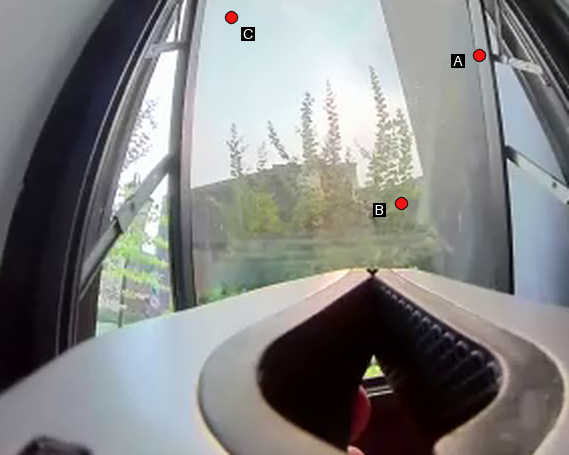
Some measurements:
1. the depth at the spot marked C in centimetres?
around 55.7 cm
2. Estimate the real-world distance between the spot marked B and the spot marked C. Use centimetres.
around 53.9 cm
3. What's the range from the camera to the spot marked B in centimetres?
around 59.3 cm
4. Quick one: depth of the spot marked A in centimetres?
around 51.4 cm
